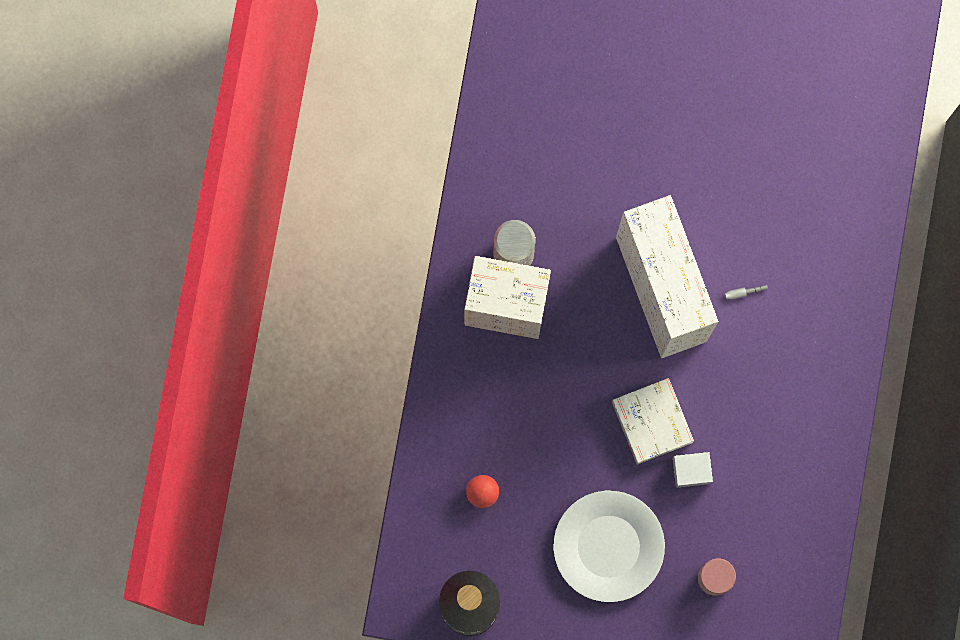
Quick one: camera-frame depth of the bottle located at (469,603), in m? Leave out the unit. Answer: 4.00
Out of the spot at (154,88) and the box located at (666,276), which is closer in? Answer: box located at (666,276)
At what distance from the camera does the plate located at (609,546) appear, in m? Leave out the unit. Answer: 4.31
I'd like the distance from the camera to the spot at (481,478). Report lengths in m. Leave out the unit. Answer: 4.29
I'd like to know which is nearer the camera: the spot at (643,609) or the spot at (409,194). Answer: spot at (643,609)
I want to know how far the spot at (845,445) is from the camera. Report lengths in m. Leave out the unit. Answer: 4.33
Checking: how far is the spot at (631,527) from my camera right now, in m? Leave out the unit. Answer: 4.31
